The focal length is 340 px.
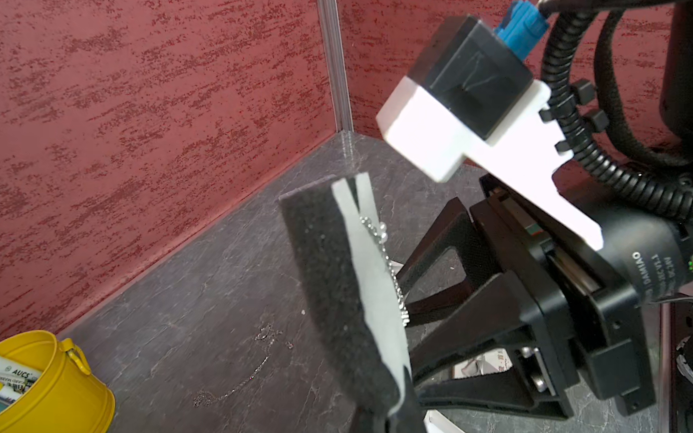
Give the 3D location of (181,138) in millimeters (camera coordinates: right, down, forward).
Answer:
(-279, -128, 613)

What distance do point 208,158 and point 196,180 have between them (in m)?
0.043

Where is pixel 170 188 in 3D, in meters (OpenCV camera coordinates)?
(-0.301, -0.048, 0.629)

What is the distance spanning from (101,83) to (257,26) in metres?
0.283

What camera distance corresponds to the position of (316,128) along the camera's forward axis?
871 millimetres

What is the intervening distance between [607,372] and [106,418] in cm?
51.5

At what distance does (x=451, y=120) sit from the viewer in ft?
0.337

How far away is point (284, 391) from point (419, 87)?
1.374ft

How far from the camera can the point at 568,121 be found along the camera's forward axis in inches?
4.30

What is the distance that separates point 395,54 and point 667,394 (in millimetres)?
699

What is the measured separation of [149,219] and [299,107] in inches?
14.85

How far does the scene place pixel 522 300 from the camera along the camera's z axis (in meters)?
0.117

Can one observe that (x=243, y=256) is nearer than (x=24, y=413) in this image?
No

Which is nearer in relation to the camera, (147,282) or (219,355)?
(219,355)

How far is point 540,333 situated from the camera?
0.114m

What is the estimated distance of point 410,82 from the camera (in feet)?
0.351

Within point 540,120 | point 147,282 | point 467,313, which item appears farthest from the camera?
point 147,282

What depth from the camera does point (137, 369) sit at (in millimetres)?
491

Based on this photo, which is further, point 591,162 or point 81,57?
point 81,57

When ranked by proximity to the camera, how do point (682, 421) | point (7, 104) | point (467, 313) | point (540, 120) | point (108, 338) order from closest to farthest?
point (540, 120)
point (467, 313)
point (682, 421)
point (7, 104)
point (108, 338)

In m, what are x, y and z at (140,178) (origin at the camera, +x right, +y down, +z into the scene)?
(-0.325, -0.060, 0.586)

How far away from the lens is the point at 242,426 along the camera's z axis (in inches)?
16.32

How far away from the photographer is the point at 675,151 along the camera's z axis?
12.4cm
